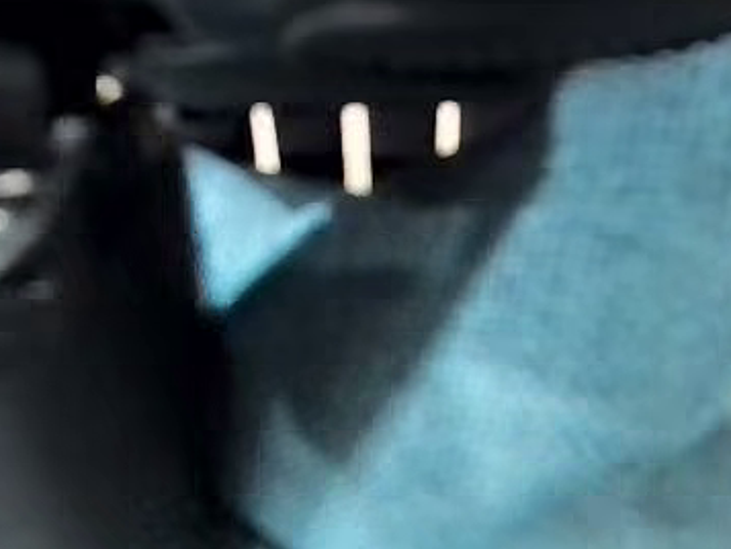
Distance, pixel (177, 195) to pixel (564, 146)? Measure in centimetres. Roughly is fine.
5
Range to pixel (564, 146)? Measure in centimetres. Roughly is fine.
7
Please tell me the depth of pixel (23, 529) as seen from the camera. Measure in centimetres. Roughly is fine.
8
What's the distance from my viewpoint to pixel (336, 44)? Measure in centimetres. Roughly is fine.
6
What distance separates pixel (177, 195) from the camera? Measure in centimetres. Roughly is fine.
8
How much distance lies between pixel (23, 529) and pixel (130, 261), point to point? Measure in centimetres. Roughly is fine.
4
